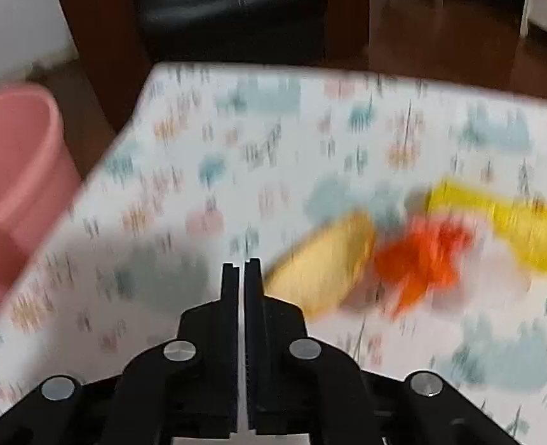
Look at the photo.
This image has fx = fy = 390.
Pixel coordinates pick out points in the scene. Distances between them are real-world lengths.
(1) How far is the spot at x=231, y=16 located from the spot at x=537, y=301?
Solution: The distance from the spot at x=231, y=16 to the spot at x=537, y=301 is 0.998 m.
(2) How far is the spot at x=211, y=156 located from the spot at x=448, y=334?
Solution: The distance from the spot at x=211, y=156 to the spot at x=448, y=334 is 0.188 m.
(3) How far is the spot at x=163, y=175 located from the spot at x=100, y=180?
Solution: The distance from the spot at x=163, y=175 to the spot at x=100, y=180 is 0.046 m.
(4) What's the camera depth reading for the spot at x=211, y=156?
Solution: The estimated depth of the spot at x=211, y=156 from the camera is 0.266 m.
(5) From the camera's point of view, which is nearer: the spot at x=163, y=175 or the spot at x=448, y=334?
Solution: Between the spot at x=448, y=334 and the spot at x=163, y=175, the nearer to the camera turns out to be the spot at x=448, y=334.
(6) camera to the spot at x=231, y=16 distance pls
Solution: The image puts the spot at x=231, y=16 at a depth of 0.936 m.
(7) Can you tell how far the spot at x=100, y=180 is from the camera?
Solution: Judging by eye, the spot at x=100, y=180 is 0.253 m from the camera.
